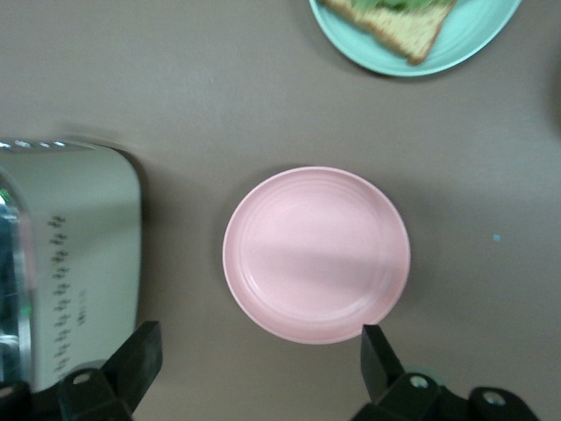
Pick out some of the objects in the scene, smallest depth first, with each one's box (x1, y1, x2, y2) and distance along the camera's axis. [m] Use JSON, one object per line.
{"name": "white toaster", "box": [0, 139, 141, 391], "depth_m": 0.258}
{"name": "bread slice", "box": [319, 0, 456, 65], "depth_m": 0.310}
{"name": "turquoise plate", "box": [310, 0, 522, 77], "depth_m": 0.317}
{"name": "pink plate", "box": [223, 167, 410, 344], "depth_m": 0.383}

